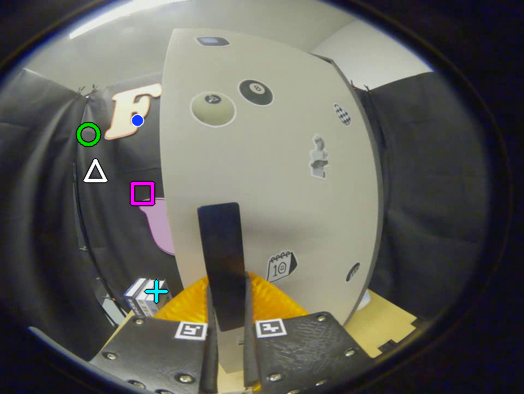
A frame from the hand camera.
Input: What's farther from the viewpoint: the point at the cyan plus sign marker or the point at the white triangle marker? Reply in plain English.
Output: Between the point at the cyan plus sign marker and the point at the white triangle marker, the greater distance from the camera belongs to the point at the white triangle marker.
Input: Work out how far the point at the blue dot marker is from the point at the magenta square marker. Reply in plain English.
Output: The distance separating the point at the blue dot marker and the point at the magenta square marker is roughly 36.0 centimetres.
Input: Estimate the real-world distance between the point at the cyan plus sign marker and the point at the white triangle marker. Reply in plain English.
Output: distance from the point at the cyan plus sign marker to the point at the white triangle marker is roughly 62.1 centimetres
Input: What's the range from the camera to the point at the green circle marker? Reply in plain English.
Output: From the lens, the point at the green circle marker is about 47.4 centimetres away.
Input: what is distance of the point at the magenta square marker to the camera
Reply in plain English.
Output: Looking through the camera, the point at the magenta square marker is about 58.6 centimetres away.
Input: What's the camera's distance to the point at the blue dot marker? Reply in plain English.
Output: Seen from the camera, the point at the blue dot marker lies at a depth of 55.0 centimetres.
